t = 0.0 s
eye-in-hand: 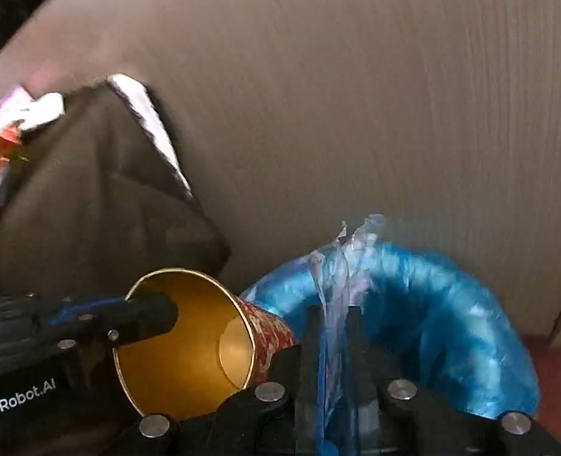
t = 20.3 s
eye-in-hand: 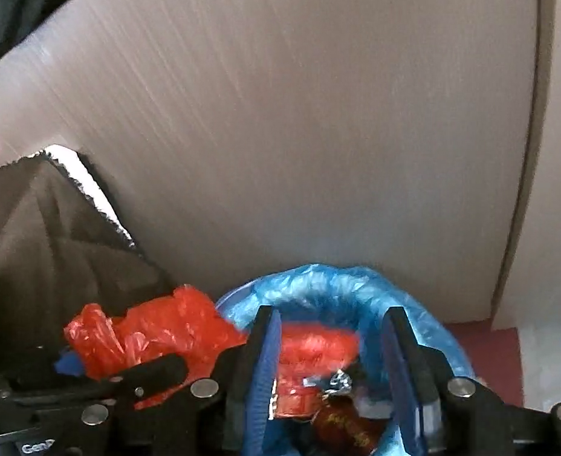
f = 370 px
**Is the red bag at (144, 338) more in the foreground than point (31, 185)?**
Yes

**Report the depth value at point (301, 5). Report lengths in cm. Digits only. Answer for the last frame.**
16.5

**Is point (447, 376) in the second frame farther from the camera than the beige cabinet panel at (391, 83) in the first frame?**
No

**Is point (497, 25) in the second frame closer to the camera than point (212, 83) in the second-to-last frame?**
Yes

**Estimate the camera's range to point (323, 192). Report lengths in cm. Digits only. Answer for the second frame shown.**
28.5

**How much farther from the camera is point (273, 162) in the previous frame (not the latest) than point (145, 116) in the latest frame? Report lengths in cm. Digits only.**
4.1

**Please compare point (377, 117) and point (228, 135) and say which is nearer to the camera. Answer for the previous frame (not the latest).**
point (377, 117)

